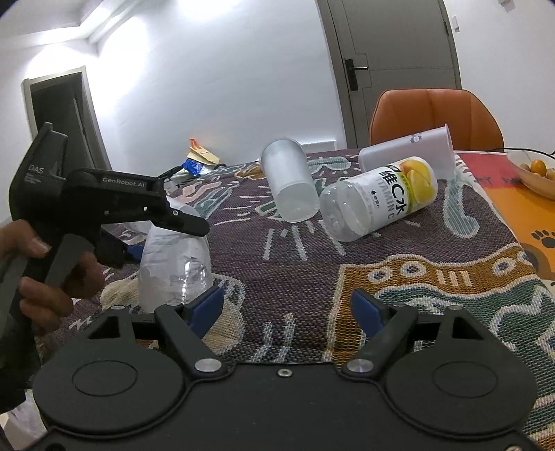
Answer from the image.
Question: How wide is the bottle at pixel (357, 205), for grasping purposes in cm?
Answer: 6

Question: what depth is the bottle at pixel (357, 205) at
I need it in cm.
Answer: 23

